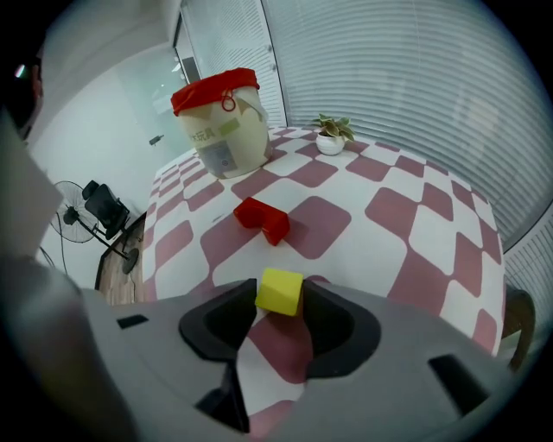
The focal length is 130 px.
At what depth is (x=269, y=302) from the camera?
8.6 cm

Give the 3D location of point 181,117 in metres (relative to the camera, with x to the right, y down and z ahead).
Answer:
(-0.183, -0.189, 0.174)

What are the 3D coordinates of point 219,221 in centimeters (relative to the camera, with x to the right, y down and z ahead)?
(-8.9, 0.6, 18.9)

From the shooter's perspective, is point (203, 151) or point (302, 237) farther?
point (203, 151)

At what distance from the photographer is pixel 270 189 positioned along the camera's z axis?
216 millimetres

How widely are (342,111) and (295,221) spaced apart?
1.655ft

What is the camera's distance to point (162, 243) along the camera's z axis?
185 millimetres

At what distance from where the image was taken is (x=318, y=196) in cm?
18.3

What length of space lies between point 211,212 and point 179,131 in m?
2.278

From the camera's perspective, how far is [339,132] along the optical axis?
21.4cm

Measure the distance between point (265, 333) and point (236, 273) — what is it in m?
0.067

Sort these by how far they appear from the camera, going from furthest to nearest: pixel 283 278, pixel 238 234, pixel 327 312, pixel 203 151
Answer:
pixel 203 151, pixel 238 234, pixel 283 278, pixel 327 312

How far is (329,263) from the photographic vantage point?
12.0cm

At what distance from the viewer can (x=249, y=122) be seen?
208 millimetres

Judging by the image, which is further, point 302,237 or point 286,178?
point 286,178

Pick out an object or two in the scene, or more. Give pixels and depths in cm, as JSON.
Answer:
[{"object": "red block", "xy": [261, 218], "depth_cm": 15.6}, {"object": "red-rimmed container", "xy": [223, 122], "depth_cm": 18.5}, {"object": "small potted plant", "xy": [330, 135], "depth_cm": 22.7}, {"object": "yellow block", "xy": [278, 291], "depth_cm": 8.7}]

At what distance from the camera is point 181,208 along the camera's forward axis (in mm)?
240

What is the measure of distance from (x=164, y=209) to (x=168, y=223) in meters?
0.076
